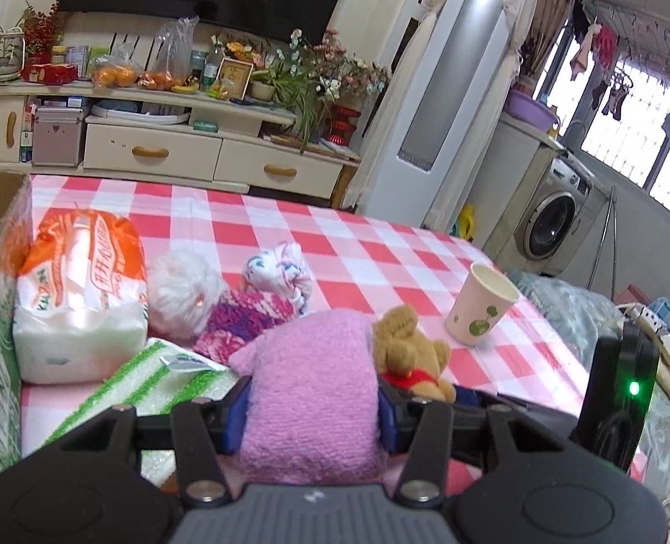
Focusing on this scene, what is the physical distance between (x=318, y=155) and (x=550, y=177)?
3.934 ft

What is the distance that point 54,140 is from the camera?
95.8cm

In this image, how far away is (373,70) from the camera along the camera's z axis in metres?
1.426

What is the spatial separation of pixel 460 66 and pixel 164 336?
1.500 metres

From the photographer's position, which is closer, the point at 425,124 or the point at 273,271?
the point at 273,271

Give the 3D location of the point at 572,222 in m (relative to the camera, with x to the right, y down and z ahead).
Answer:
(1.500, -0.336, 1.929)

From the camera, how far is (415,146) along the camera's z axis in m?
1.461

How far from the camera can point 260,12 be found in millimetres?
1202

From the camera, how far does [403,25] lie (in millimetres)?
1448

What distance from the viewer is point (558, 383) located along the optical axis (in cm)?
41.5

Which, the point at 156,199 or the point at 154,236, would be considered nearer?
the point at 154,236

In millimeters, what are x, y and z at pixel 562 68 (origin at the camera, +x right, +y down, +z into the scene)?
(1634, -1479, 1925)

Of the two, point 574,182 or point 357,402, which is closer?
point 357,402

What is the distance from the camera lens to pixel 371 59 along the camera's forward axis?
5.070 feet

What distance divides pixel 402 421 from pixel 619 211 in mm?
2874

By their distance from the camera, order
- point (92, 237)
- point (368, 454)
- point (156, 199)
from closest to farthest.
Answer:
point (368, 454) → point (92, 237) → point (156, 199)

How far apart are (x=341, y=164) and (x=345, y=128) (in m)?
0.235

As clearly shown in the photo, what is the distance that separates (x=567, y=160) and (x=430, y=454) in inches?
82.16

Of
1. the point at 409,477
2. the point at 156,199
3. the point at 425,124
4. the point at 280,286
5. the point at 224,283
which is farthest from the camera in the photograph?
the point at 425,124

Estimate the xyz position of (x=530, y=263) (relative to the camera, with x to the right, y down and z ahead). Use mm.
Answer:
(1165, -70, 1945)

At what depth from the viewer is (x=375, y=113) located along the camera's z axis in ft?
5.283

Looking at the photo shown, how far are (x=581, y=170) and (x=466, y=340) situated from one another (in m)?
1.943

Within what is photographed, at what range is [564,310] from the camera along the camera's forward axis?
801mm
